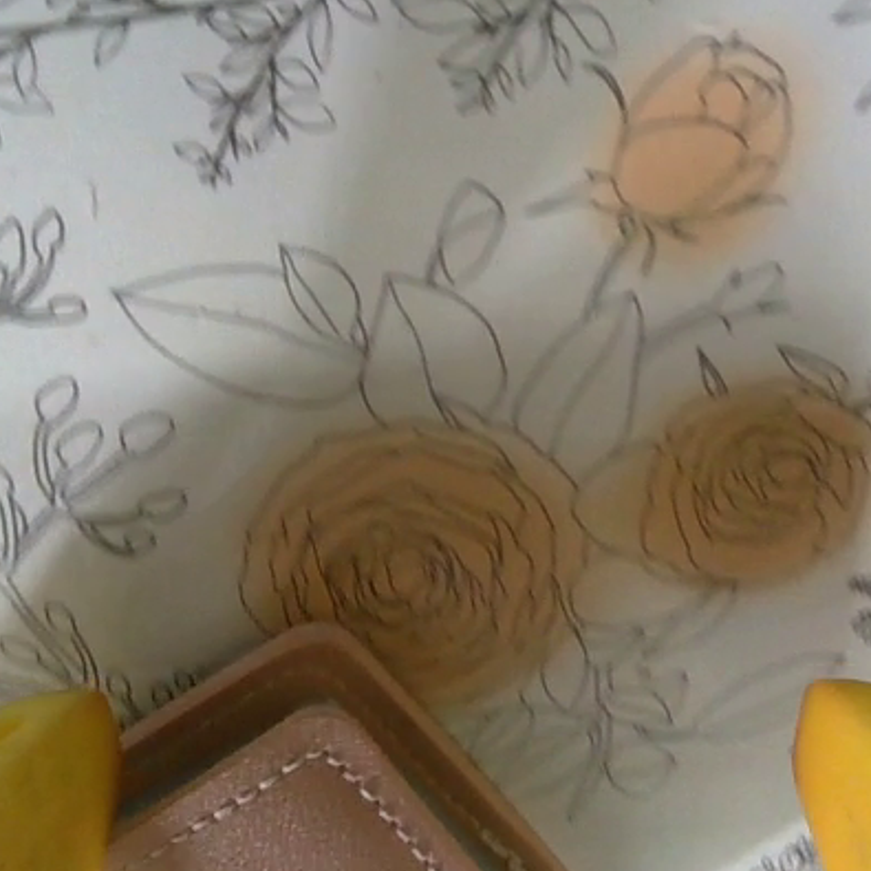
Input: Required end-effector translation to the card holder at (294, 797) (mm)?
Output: left 18, down 6 and back 4
